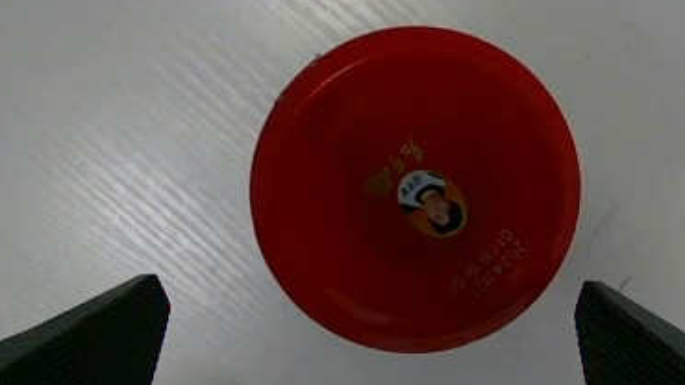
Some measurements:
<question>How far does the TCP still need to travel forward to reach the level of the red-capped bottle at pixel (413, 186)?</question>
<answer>The red-capped bottle at pixel (413, 186): 11 mm.</answer>
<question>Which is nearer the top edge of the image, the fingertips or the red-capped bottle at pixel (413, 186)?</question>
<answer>The red-capped bottle at pixel (413, 186) is nearer the top of the image than the fingertips.</answer>
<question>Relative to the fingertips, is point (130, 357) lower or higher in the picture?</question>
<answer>In the picture, point (130, 357) appears lower than the fingertips.</answer>
